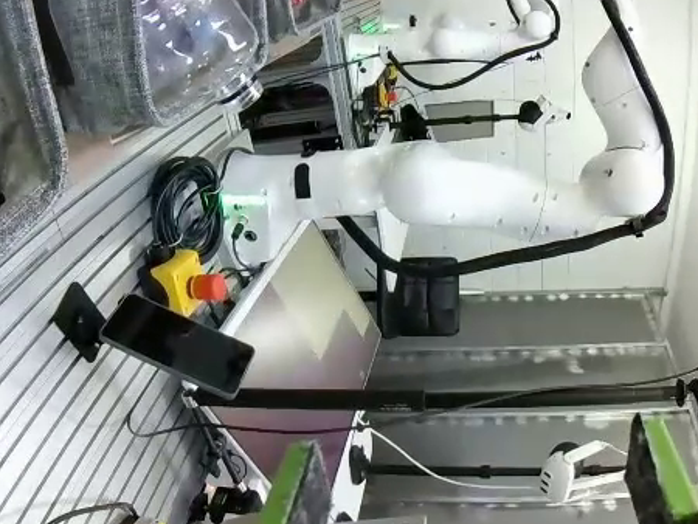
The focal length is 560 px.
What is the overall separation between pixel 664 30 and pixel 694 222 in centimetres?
126.1

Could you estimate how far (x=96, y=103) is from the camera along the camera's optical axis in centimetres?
34.7

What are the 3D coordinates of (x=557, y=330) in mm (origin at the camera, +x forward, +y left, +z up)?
(3753, -1469, -477)

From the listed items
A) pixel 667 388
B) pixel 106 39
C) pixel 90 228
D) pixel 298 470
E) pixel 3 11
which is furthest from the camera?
pixel 90 228

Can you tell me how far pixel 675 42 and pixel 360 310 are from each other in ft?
9.549

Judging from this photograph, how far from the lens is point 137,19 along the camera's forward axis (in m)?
0.312

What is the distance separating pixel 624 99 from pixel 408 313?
2360 millimetres

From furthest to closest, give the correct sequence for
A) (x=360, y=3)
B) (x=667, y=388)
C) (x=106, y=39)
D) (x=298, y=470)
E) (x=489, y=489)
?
(x=489, y=489) > (x=360, y=3) > (x=667, y=388) > (x=106, y=39) > (x=298, y=470)

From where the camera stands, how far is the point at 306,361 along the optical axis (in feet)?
3.426

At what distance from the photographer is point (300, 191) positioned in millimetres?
885

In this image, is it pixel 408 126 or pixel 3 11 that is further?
pixel 408 126

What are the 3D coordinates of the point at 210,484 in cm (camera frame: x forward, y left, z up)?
(79.4, 21.5, -33.7)

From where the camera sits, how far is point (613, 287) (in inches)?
153.23

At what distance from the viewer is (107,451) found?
61.3 cm

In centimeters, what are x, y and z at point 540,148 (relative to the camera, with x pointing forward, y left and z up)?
(353.3, -126.2, 76.8)

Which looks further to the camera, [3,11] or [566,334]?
[566,334]

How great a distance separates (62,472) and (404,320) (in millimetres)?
2583

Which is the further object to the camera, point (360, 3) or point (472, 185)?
point (360, 3)

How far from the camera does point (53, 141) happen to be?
0.289m

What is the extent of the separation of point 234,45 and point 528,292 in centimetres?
389.7

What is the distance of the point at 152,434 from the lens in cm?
70.6

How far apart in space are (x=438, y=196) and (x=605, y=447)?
1.002 m

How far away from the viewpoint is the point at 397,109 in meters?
2.343
